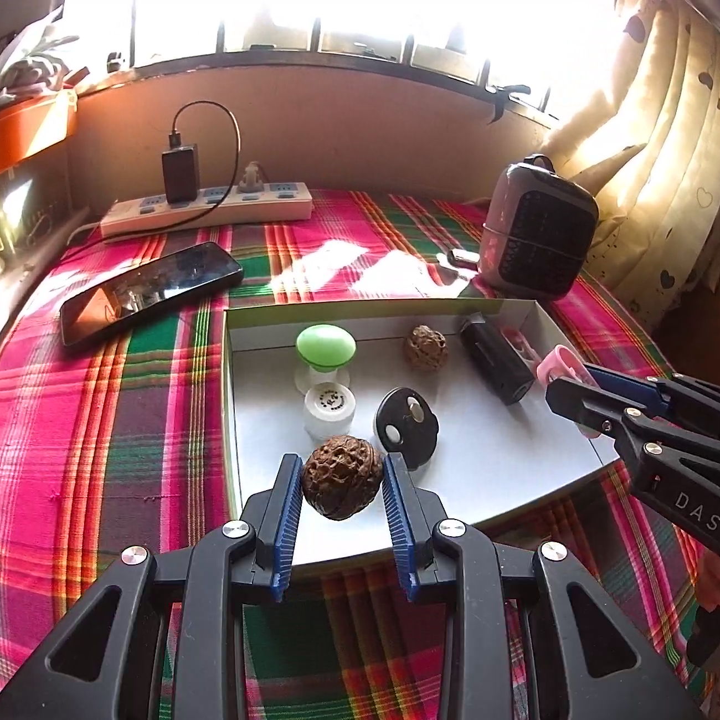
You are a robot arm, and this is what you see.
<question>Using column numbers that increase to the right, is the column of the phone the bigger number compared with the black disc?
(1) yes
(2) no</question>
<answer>2</answer>
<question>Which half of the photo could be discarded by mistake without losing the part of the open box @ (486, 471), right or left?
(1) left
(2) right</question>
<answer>1</answer>
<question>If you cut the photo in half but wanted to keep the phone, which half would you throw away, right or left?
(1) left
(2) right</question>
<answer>2</answer>
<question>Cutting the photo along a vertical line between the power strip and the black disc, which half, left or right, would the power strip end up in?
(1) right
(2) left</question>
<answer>2</answer>
